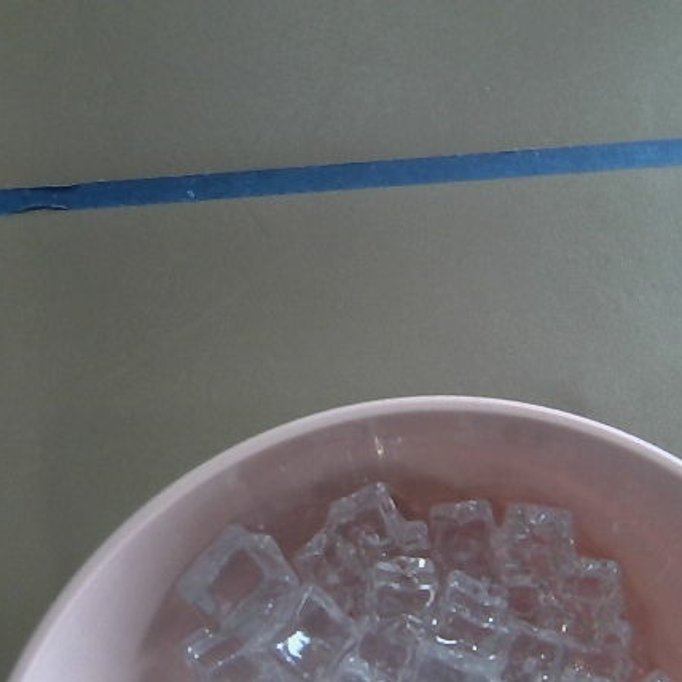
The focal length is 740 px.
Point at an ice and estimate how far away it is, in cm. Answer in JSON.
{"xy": [239, 580], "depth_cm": 21.3}
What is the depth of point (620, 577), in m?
0.22
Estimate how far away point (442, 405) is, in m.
0.16
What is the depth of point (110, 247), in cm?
27.1
